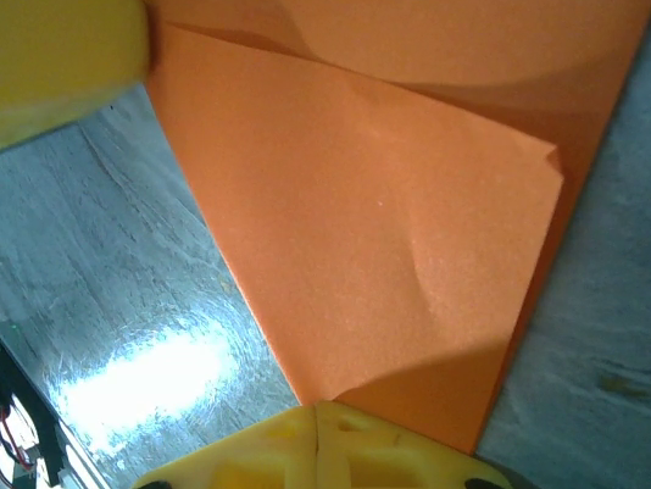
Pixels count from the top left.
Q: Please compare the point at (x=376, y=220) and the point at (x=66, y=231) and say which is nearer to the camera.
A: the point at (x=376, y=220)
Q: Could you figure out which of the point at (x=137, y=378) and the point at (x=341, y=355) is farther away?
A: the point at (x=137, y=378)
Q: What's the depth of the point at (x=309, y=482) in this frame?
A: 6.3 centimeters
Q: What is the direct line distance between the point at (x=423, y=267) and the point at (x=337, y=359)?
A: 2.7 centimeters
